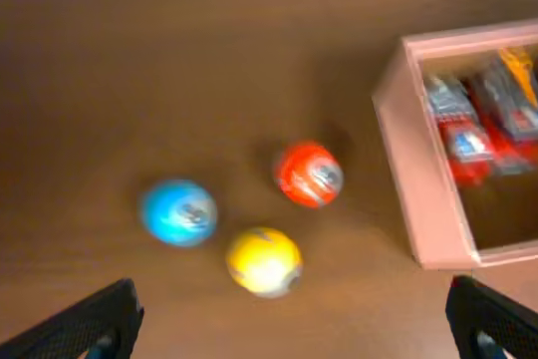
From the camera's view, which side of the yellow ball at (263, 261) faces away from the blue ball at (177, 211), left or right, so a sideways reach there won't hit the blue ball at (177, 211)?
Right.
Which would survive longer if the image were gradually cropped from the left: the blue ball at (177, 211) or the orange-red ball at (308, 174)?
The orange-red ball.
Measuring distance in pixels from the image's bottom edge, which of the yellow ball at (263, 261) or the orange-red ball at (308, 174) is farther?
The orange-red ball.
